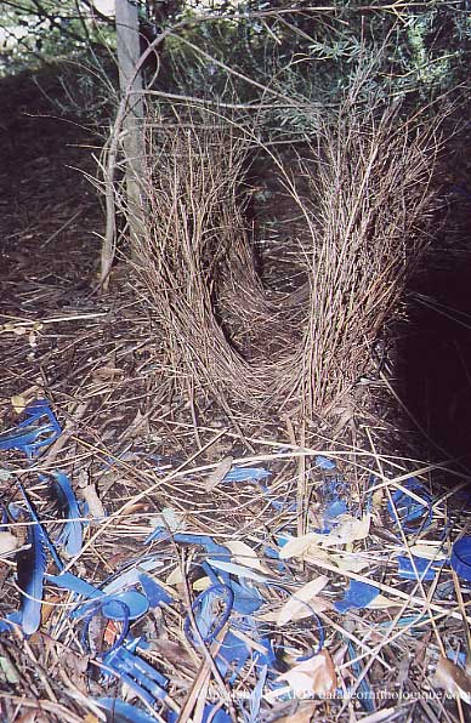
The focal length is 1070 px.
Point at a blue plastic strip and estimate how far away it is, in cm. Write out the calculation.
Pixel: (209, 614)
Edges: (193, 643), (226, 585)
Apparent span = √((226 - 193)² + (643 - 585)²) = 67 px
True span ≈ 6.3 cm
Distance = focal length · true span / apparent span = 1070 · 6.3 / 67 = 100.6 cm
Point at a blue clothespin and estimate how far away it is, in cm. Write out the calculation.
Pixel: (136, 672)
Edges: (112, 649), (163, 698)
Apparent span = √((163 - 112)² + (698 - 649)²) = 71 px
True span ≈ 6.3 cm
Distance = focal length · true span / apparent span = 1070 · 6.3 / 71 = 94.9 cm
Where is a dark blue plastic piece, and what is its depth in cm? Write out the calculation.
Pixel: (68, 513)
Edges: (58, 472), (75, 553)
Apparent span = √((75 - 58)² + (553 - 472)²) = 83 px
True span ≈ 8.7 cm
Distance = focal length · true span / apparent span = 1070 · 8.7 / 83 = 112.2 cm
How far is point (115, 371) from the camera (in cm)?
132.9
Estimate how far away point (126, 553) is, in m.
1.072
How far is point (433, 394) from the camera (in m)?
1.255
